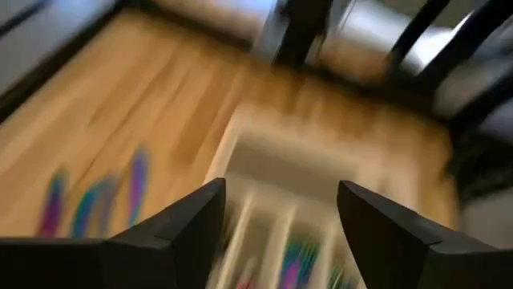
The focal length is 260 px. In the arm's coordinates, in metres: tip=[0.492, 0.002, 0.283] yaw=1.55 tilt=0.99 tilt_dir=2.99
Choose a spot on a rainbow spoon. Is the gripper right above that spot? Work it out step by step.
Rainbow spoon: pixel (52, 211)
Spot straight below the gripper: (228, 286)
Offset right in the image ≈ -0.233 m
Offset up in the image ≈ 0.078 m
Image right, in the arm's axes = (cos(yaw), sin(yaw)) = (cos(1.55), sin(1.55)) = (0.021, 1.000)
Image up, in the arm's axes = (-sin(yaw), cos(yaw)) = (-1.000, 0.021)
Move = offset right × image right + offset up × image up = -0.233 × (0.021, 1.000) + 0.078 × (-1.000, 0.021) = (-0.083, -0.231) m
Target = tip + move = (0.492, 0.002) + (-0.083, -0.231) = (0.409, -0.229) m
Distance to move = √((-0.083)² + (-0.231)²) = 0.245 m
Lined up (within 0.02 m)? 0.245 ≥ 0.02, so no
